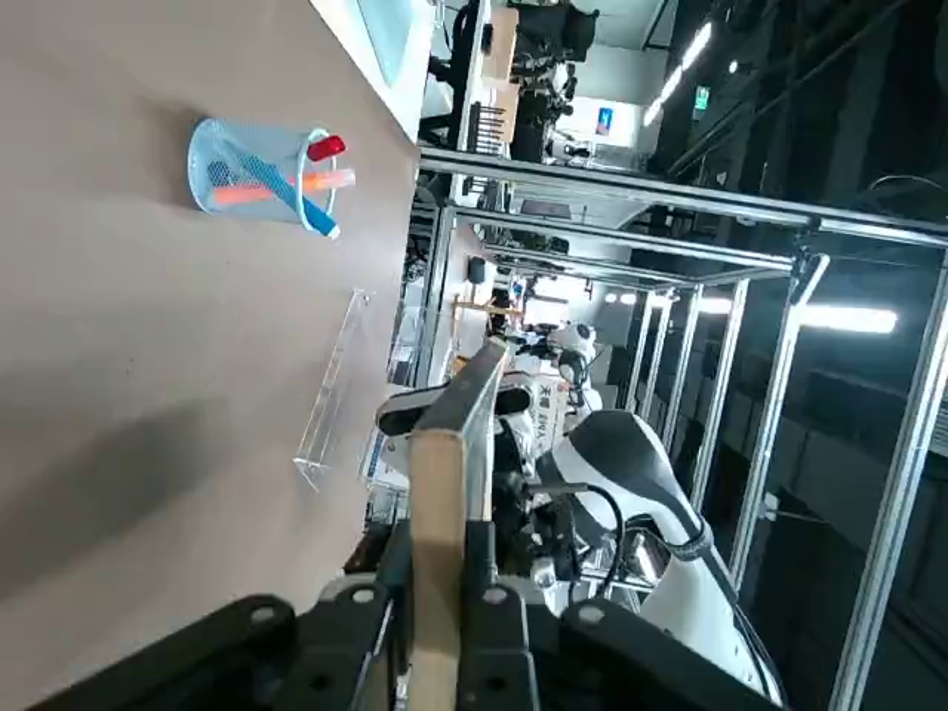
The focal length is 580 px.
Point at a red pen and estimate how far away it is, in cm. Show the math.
Pixel: (328, 147)
Endpoints: (307, 155), (343, 141)
Size in the image = sqrt((343 - 307)^2 + (155 - 141)^2) = 39 px
Real size ≈ 3.2 cm
Distance from the camera = focal length * real size / size in the image = 580 * 3.2 / 39 = 47.6 cm
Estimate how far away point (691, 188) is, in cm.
118.7
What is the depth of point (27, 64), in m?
0.32
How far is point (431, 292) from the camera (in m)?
1.92
